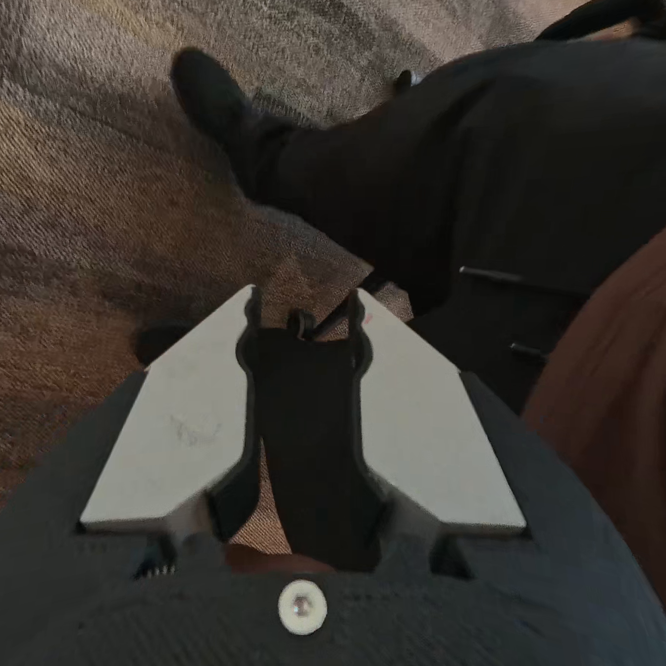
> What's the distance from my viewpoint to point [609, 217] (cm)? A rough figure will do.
24 cm
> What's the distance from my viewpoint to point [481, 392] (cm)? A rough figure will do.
9 cm
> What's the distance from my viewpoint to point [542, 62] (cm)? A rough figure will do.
32 cm
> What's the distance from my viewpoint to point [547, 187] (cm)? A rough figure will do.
27 cm
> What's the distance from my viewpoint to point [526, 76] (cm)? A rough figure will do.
31 cm
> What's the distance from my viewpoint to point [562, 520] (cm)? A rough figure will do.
7 cm
